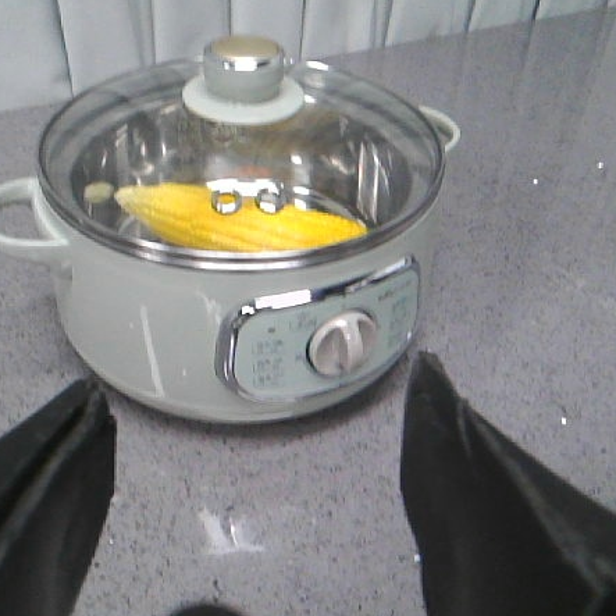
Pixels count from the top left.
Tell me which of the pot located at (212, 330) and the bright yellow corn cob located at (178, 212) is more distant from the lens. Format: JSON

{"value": "bright yellow corn cob"}

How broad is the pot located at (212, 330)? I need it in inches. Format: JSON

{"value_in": 9.1}

